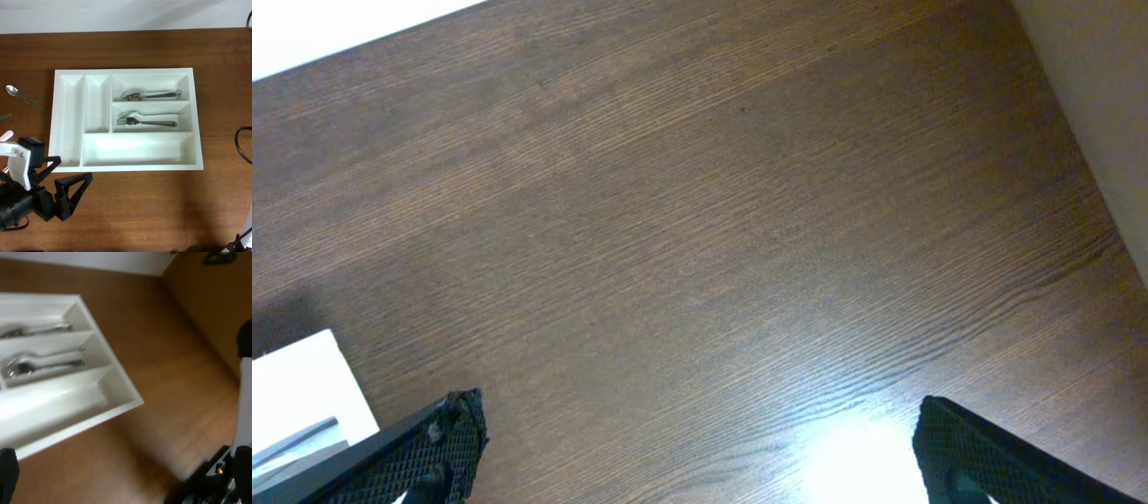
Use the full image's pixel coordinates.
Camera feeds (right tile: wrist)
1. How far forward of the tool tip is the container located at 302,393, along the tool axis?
16.6 cm
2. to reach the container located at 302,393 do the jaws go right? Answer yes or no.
no
